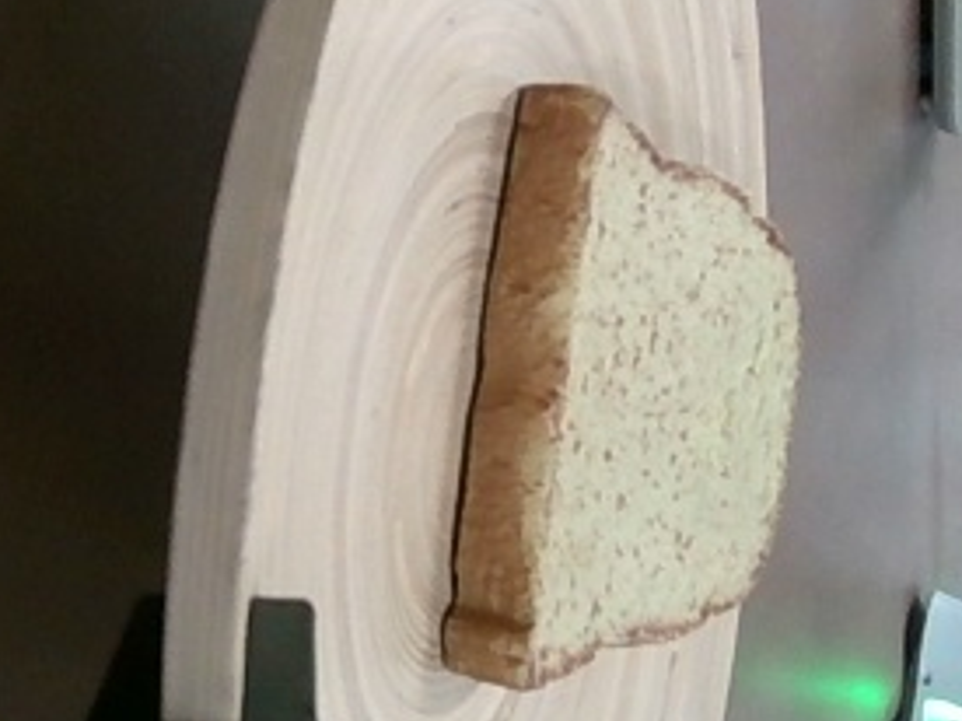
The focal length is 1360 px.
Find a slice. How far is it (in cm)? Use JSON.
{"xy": [645, 327], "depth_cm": 29.1}
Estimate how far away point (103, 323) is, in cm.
24.8
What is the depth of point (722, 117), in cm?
34.6
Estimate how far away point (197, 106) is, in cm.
27.1
